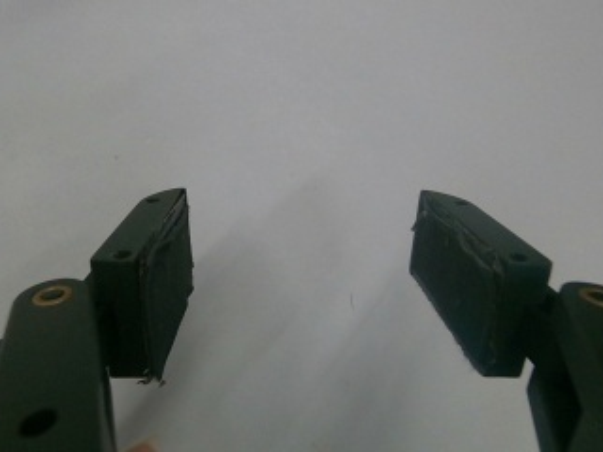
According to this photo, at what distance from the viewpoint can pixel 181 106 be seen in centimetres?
14.7

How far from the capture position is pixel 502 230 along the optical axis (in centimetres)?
8.5

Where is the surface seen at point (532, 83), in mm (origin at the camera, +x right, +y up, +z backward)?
(105, 65, -193)

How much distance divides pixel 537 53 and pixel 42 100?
216mm

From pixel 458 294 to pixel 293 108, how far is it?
0.099 metres

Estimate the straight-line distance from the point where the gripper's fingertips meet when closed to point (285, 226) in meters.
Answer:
0.033

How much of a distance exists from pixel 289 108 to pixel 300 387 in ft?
0.328

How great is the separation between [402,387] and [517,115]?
0.128 meters

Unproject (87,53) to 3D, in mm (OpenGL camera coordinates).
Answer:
(-79, 64, -145)

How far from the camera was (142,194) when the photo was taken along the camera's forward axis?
13.2cm

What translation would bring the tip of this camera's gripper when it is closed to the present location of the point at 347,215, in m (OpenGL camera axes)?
(0.018, -0.001, -0.040)

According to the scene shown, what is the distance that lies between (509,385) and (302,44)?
0.489ft

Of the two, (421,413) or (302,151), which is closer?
(421,413)

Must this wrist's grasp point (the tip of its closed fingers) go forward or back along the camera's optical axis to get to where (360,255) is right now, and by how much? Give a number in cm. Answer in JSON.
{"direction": "forward", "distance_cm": 3.6}

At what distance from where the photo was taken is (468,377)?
138mm

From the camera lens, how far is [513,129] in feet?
0.591

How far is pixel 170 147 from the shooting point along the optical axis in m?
0.140

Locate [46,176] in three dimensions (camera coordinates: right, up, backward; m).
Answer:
(-0.083, 0.016, -0.127)

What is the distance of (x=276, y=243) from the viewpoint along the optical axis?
13.8 centimetres

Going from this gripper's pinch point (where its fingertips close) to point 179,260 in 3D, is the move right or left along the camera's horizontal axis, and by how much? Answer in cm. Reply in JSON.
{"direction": "left", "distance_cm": 2.6}

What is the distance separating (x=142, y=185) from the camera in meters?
0.134

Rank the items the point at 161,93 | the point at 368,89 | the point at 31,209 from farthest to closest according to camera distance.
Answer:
the point at 368,89, the point at 161,93, the point at 31,209

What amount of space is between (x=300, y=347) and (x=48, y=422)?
8.6 cm

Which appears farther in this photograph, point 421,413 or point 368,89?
point 368,89

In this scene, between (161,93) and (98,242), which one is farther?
(161,93)

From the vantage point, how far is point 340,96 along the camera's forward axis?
0.165 m

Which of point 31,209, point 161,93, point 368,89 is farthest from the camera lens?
point 368,89
